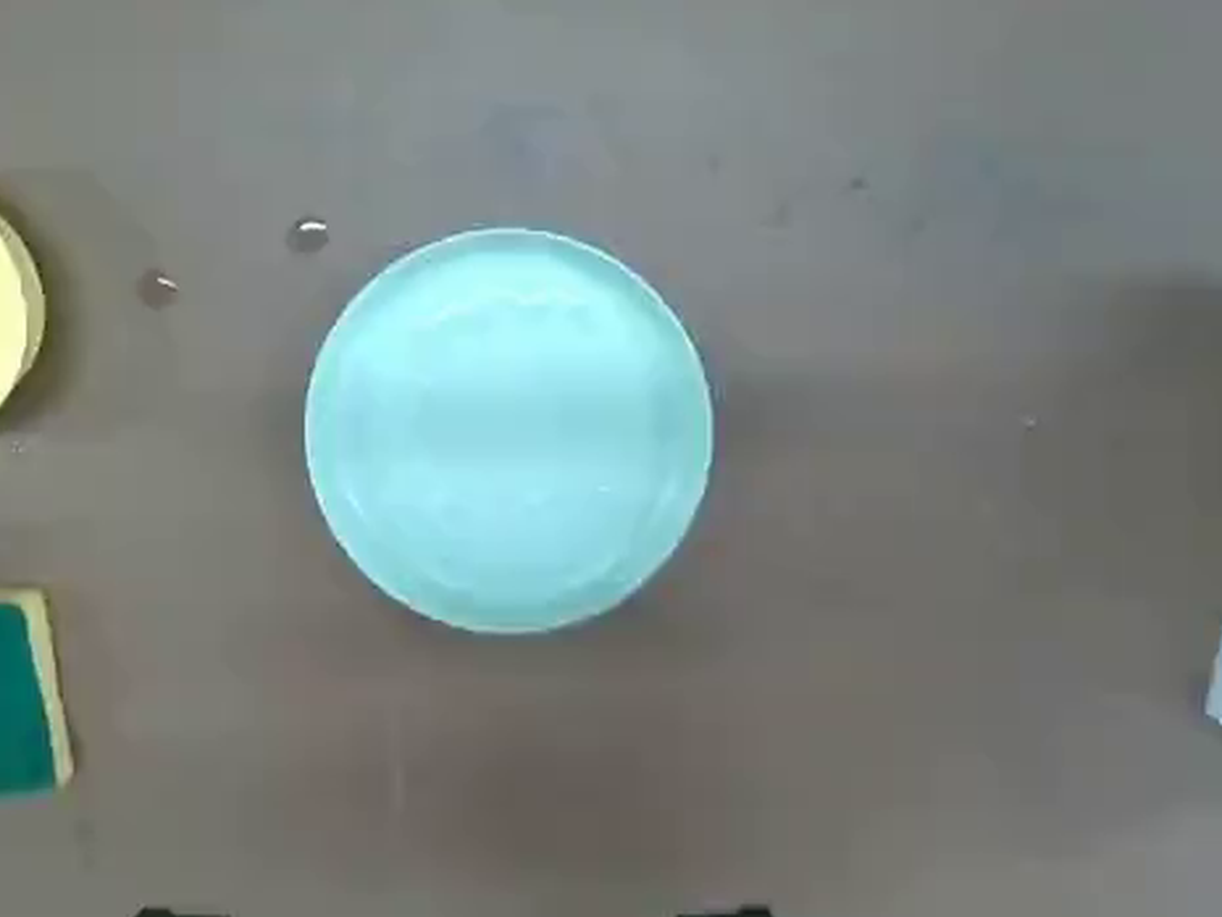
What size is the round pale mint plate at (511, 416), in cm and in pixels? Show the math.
Physical span ≈ 18.3 cm
Edges: (306, 430), (710, 430)
Span in the image = 710 - 306 = 404 px
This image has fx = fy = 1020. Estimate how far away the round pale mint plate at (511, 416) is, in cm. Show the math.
Depth = focal length * physical span / span in the image = 1020 * 18.3 / 404 = 46.2 cm
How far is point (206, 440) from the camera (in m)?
0.479
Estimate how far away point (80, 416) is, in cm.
47.5
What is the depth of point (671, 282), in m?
0.454
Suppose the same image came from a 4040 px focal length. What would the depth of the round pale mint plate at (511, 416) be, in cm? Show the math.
Depth = focal length * physical span / span in the image = 4040 * 18.3 / 404 = 183.0 cm
